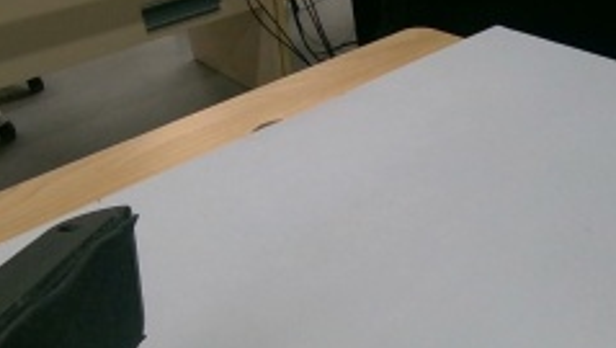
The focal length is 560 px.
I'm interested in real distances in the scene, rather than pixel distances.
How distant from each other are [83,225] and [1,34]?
1.376 meters

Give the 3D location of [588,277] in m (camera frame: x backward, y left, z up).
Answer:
(-0.267, -0.139, -0.051)

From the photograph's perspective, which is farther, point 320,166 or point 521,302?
point 320,166

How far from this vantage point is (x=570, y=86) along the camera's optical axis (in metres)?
0.429

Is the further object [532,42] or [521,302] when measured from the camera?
[532,42]

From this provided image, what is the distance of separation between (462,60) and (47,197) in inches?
13.68

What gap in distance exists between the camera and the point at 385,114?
41.7 centimetres

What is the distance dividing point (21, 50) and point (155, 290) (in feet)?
3.966

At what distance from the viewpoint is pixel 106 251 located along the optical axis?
3.09 inches

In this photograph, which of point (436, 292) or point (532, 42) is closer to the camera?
point (436, 292)

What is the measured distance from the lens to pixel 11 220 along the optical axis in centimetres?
38.3

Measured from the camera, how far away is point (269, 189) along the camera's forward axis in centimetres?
35.1

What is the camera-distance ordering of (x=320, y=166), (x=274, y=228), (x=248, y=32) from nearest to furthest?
(x=274, y=228), (x=320, y=166), (x=248, y=32)

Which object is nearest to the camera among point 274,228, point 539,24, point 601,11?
point 274,228

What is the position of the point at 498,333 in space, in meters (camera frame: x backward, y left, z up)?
(-0.244, -0.086, -0.072)

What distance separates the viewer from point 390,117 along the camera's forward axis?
414mm

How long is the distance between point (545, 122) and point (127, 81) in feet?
6.100

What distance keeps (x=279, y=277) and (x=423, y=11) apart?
133.4 centimetres

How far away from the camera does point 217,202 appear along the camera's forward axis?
34.4 cm

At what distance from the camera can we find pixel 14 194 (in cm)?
40.9

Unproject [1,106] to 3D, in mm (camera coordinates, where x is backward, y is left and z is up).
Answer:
(-1963, 1040, 226)

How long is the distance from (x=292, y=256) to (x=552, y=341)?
0.442ft

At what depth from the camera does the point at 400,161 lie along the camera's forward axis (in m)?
0.365
